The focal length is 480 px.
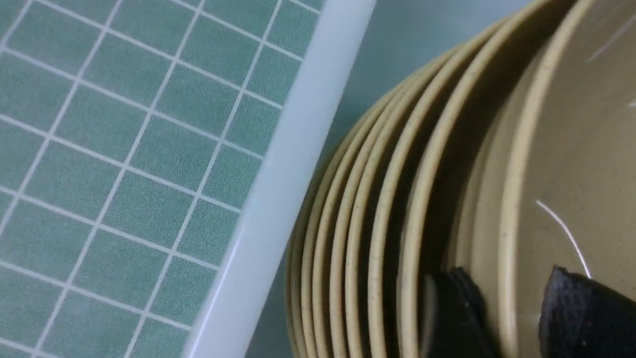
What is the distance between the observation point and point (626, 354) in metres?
0.09

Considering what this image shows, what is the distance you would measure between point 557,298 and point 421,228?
34 mm

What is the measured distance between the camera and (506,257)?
0.10m

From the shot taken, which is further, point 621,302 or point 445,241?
point 445,241

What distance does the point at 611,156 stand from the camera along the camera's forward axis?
0.716 ft

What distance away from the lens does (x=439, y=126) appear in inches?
5.09

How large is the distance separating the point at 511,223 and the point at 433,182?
3.2 centimetres

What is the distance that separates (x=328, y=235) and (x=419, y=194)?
0.05m

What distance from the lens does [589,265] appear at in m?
0.23

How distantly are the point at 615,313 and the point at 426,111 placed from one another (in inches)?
2.80

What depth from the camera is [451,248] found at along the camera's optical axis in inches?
4.89

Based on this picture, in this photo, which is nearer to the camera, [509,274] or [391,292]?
[509,274]

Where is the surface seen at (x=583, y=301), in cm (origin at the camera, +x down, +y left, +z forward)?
(2.6, -5.5, 10.0)

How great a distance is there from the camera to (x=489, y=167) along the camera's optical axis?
12.2cm

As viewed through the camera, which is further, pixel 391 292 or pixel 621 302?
pixel 391 292

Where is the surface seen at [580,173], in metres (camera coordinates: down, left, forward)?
(-0.003, -0.119, 0.219)

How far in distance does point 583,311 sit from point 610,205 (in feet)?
0.49

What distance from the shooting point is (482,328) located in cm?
9.3

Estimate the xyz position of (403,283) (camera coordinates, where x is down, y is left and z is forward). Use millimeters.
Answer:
(26, -22, 121)

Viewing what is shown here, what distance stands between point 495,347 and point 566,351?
0.95 inches

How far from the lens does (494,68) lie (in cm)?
13.4
